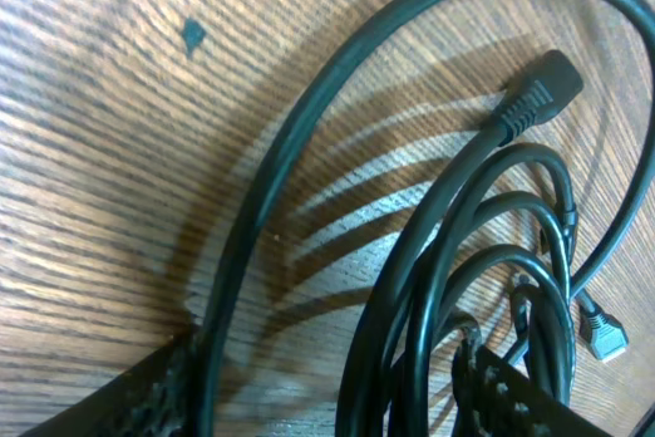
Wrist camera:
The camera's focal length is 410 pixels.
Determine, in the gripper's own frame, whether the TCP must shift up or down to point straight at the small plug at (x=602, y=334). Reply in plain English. You'd move down.
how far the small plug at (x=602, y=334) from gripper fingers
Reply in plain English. 18.5 centimeters, roughly.
